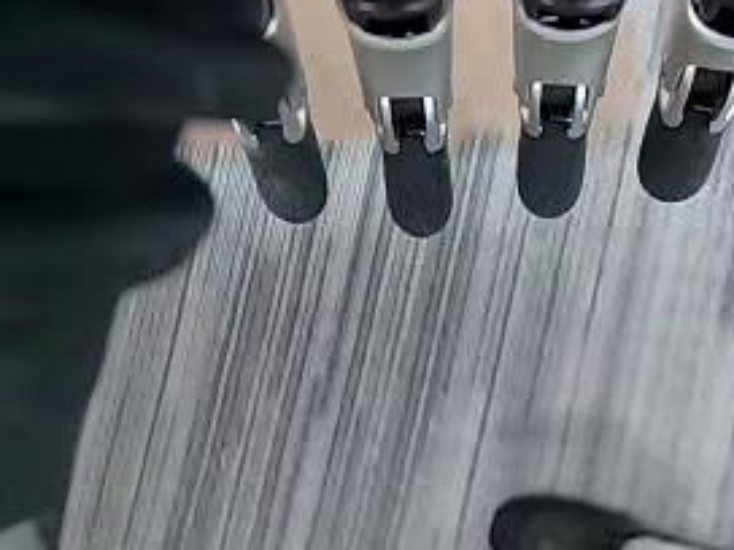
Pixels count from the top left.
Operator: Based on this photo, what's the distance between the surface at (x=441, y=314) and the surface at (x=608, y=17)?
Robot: ~515 millimetres
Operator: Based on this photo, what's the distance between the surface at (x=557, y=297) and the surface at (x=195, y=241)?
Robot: ~564 millimetres
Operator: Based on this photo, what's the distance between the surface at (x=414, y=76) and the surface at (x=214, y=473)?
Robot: ~542 millimetres
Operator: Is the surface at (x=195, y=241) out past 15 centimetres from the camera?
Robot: no
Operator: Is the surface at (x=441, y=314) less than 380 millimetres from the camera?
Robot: no
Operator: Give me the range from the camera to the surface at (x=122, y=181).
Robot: 70 millimetres from the camera.
